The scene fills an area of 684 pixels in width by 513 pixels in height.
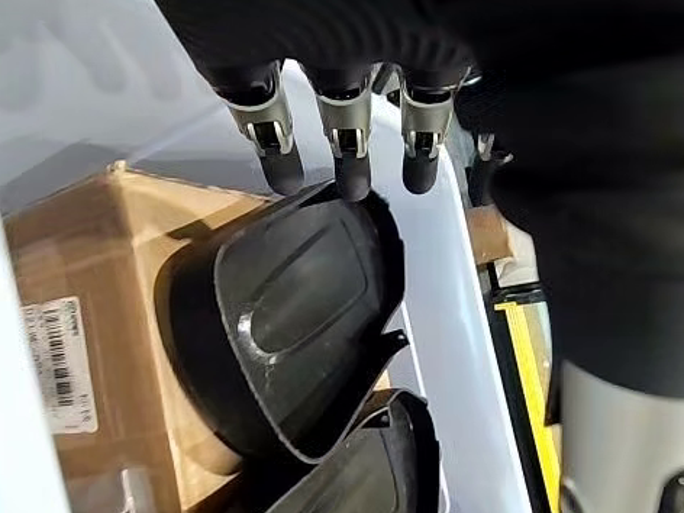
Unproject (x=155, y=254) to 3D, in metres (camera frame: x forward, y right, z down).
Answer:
(0.272, -0.107, 0.000)

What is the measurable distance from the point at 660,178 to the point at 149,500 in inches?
11.10

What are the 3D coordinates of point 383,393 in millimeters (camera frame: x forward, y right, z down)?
(416, 39, 130)

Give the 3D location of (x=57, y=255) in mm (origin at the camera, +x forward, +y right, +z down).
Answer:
(285, -168, 1)

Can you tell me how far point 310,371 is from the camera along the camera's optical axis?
33.8 cm

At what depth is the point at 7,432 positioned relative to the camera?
0.402 ft

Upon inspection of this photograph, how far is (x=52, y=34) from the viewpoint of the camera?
205 mm

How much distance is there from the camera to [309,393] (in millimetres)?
329

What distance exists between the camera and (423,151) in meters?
0.170

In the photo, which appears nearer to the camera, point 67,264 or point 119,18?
point 119,18

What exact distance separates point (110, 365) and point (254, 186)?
0.182 meters

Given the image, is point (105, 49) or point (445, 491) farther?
point (445, 491)

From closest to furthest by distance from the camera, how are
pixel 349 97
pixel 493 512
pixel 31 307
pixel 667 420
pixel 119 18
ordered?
1. pixel 667 420
2. pixel 349 97
3. pixel 119 18
4. pixel 31 307
5. pixel 493 512

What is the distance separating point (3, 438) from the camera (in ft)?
0.399

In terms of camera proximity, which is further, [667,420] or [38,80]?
[38,80]

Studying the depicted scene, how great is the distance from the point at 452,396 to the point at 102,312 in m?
0.360

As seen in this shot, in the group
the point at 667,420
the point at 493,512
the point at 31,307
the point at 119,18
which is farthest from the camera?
the point at 493,512

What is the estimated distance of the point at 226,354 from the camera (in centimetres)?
23.5

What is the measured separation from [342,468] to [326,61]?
329mm

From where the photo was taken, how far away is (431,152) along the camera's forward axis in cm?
17.0

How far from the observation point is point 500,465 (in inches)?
18.14

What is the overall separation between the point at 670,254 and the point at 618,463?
34 millimetres
